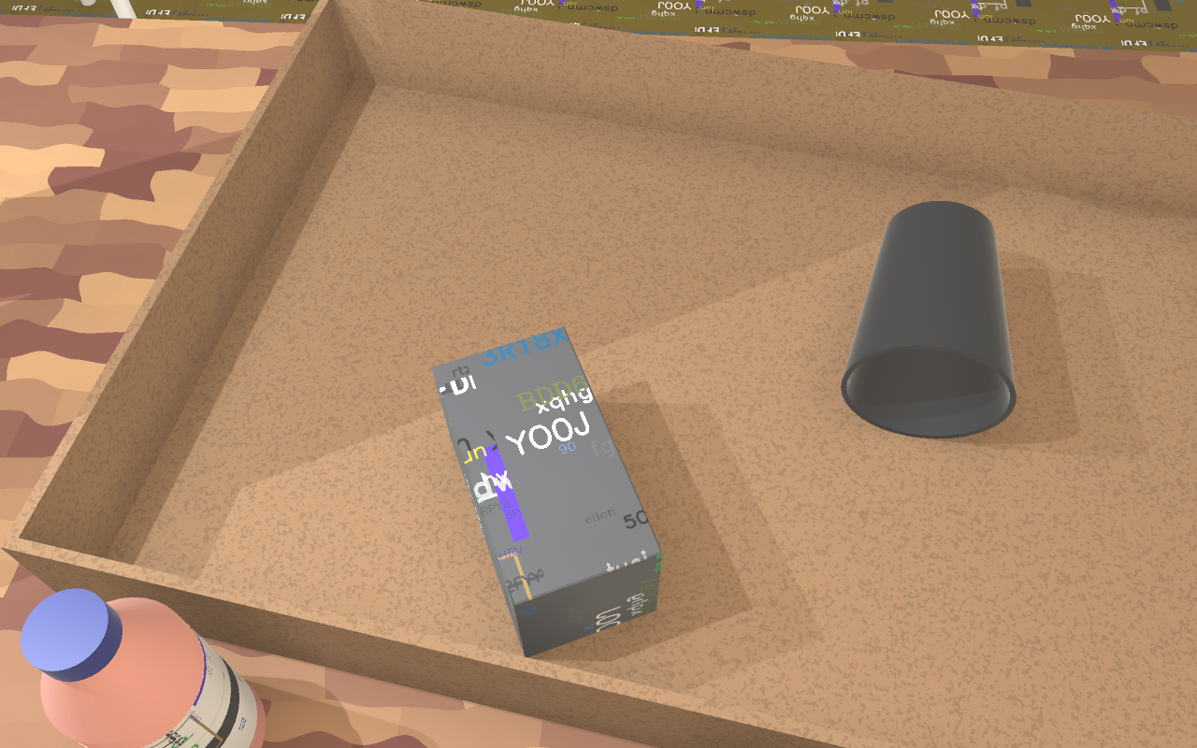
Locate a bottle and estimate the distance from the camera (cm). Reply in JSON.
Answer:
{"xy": [136, 677], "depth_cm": 38.6}

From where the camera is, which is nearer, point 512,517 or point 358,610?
point 512,517

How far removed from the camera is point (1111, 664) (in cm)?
50.7

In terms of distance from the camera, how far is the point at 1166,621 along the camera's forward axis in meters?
0.518

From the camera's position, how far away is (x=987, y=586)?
0.528m

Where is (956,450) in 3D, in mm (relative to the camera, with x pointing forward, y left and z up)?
(571, -196, -42)

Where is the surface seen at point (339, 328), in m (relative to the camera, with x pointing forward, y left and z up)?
(0.618, 0.153, 0.027)

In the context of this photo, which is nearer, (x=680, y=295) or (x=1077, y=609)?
(x=1077, y=609)

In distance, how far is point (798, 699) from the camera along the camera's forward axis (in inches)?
19.64

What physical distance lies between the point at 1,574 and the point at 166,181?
0.900ft

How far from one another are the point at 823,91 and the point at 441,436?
315 millimetres

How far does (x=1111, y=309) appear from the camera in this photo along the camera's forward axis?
24.44 inches

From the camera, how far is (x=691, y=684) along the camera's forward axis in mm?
503

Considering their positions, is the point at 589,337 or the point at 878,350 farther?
the point at 589,337

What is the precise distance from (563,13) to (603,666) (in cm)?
185.2

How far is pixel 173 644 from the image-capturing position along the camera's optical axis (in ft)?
1.323

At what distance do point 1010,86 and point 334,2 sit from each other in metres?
0.464

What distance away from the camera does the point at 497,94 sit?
712 millimetres
